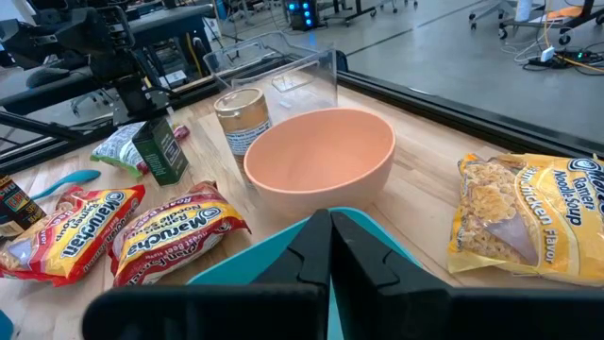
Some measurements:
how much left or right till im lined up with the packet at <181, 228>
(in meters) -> left: 0.120 meters
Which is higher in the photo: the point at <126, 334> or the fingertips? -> the fingertips
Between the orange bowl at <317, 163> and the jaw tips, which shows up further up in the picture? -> the orange bowl at <317, 163>
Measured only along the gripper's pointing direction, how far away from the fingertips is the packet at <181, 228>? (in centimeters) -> 14.4 centimeters
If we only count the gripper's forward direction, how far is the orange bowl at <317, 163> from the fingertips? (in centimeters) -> 25.3 centimeters
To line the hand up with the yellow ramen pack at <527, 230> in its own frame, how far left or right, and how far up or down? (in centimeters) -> right: 15.1 centimeters / down: 6.1 centimeters
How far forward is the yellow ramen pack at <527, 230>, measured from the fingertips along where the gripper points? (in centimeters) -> 9.4 centimeters
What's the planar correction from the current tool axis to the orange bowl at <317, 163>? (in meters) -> right: 0.007 meters / down: 0.066 meters
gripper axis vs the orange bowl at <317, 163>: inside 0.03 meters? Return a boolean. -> false
